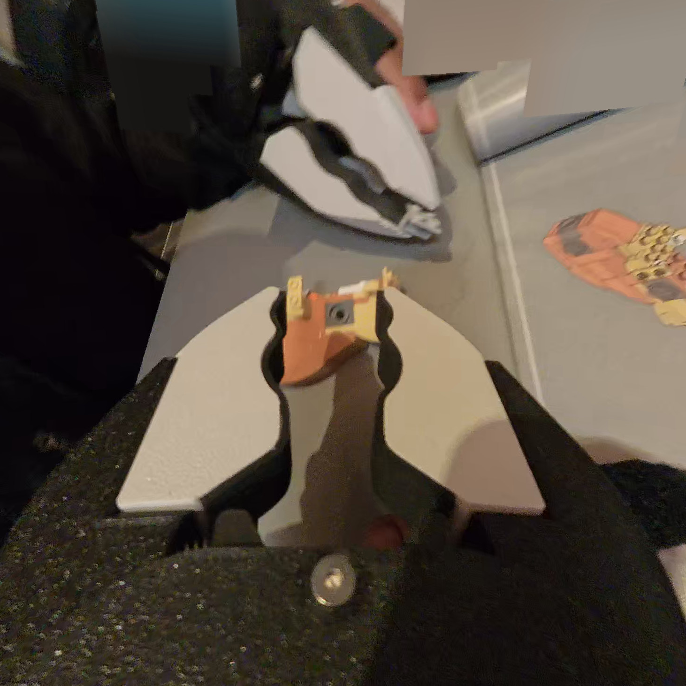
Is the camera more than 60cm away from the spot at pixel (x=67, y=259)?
nope
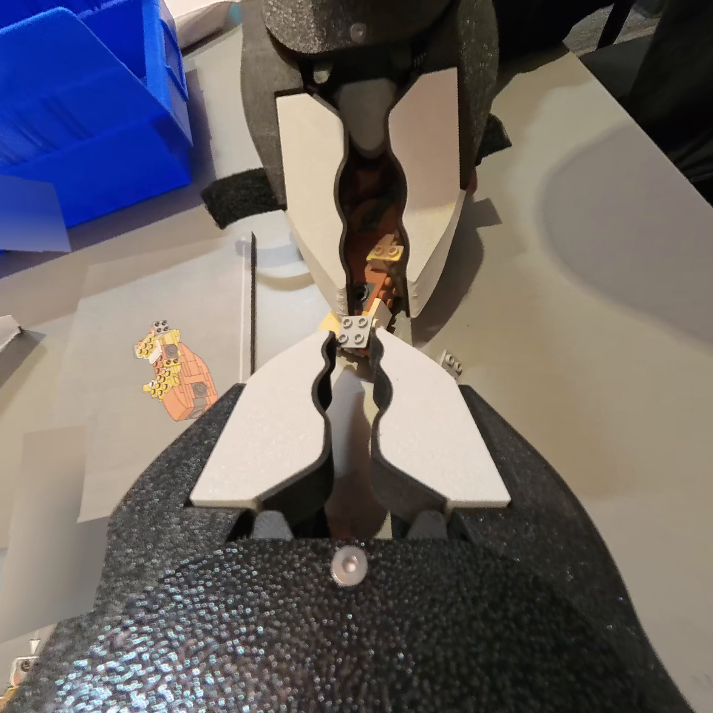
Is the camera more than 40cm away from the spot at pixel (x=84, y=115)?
nope
